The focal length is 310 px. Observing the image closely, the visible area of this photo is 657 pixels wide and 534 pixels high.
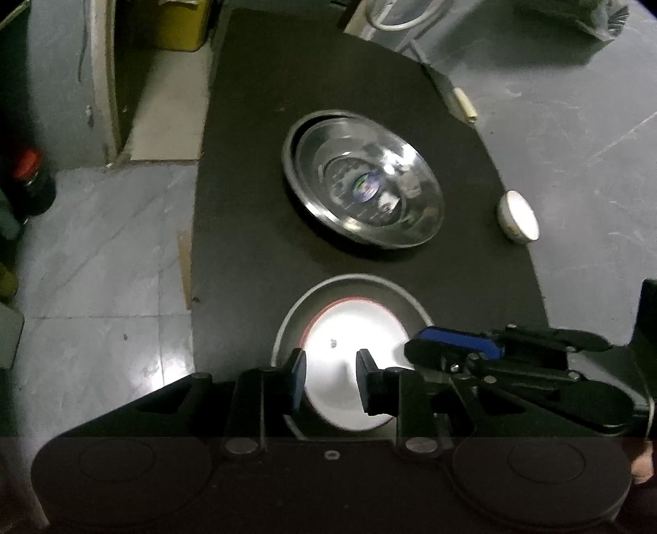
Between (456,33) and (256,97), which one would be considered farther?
(456,33)

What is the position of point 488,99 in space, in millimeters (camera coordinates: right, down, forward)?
(313, -365, 477)

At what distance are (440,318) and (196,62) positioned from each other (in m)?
1.721

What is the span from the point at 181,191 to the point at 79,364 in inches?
27.74

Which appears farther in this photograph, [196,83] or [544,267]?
[196,83]

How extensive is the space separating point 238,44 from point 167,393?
1.487 ft

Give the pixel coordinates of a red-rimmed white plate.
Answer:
(353, 349)

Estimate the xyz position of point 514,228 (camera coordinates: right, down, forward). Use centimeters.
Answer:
(26.5, -7.7, 38.6)

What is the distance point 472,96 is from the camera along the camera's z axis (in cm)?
50.8

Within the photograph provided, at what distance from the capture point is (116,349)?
0.754 metres

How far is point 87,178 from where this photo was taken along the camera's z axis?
0.848 metres

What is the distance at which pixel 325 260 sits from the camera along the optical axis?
0.270 m

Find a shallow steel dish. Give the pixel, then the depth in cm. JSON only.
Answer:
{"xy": [366, 185], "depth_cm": 31.0}

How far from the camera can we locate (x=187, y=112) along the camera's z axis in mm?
1102

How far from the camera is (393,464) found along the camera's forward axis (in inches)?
2.05

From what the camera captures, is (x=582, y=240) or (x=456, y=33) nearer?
(x=582, y=240)

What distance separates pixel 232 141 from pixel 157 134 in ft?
3.549

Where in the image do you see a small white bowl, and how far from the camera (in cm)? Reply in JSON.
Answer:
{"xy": [518, 215], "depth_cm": 38.8}

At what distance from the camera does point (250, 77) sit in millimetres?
311

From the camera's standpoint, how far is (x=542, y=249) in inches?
16.45
